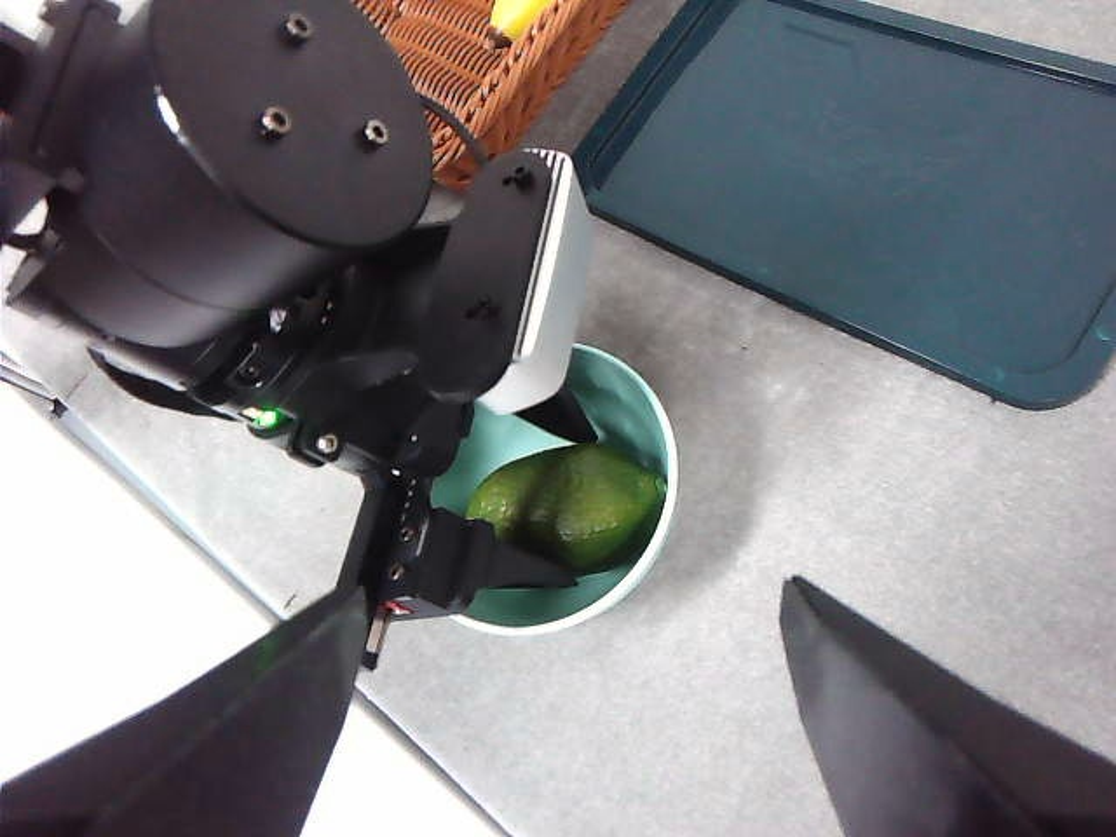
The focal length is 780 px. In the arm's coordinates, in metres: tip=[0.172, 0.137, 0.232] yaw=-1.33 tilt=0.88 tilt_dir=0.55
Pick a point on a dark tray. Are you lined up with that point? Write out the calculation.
Dark tray: pixel (897, 173)
Spot straight below the gripper: (756, 722)
Offset right in the image ≈ 0.088 m
Offset up in the image ≈ 0.237 m
Image right, in the arm's axes = (cos(yaw), sin(yaw)) = (cos(-1.33), sin(-1.33)) = (0.238, -0.971)
Image up, in the arm's axes = (-sin(yaw), cos(yaw)) = (0.971, 0.238)
Move = offset right × image right + offset up × image up = 0.088 × (0.238, -0.971) + 0.237 × (0.971, 0.238) = (0.251, -0.029) m
Goal = tip + move = (0.172, 0.137) + (0.251, -0.029) = (0.423, 0.108) m
Length of the move = √(0.251² + (-0.029)²) = 0.253 m
Lined up (within 0.02 m)? 0.253 ≥ 0.02, so no
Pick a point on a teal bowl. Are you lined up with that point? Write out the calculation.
Teal bowl: pixel (625, 414)
Spot straight below the gripper: (756, 722)
Offset right in the image ≈ -0.039 m
Offset up in the image ≈ 0.120 m
Image right, in the arm's axes = (cos(yaw), sin(yaw)) = (cos(-1.33), sin(-1.33)) = (0.238, -0.971)
Image up, in the arm's axes = (-sin(yaw), cos(yaw)) = (0.971, 0.238)
Move = offset right × image right + offset up × image up = -0.039 × (0.238, -0.971) + 0.120 × (0.971, 0.238) = (0.107, 0.066) m
Goal = tip + move = (0.172, 0.137) + (0.107, 0.066) = (0.279, 0.203) m
Length of the move = √(0.107² + 0.066²) = 0.126 m
Lined up (within 0.02 m)? 0.126 ≥ 0.02, so no
